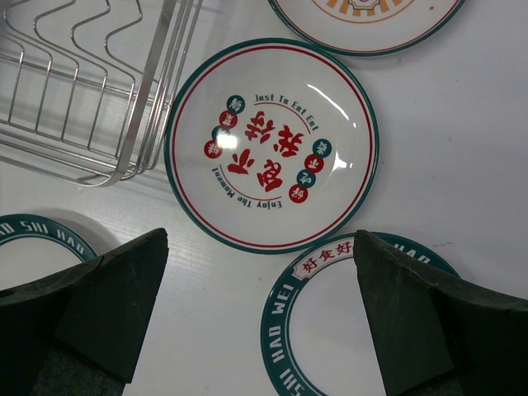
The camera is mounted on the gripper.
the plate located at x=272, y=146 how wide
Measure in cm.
Approx. 20.0 centimeters

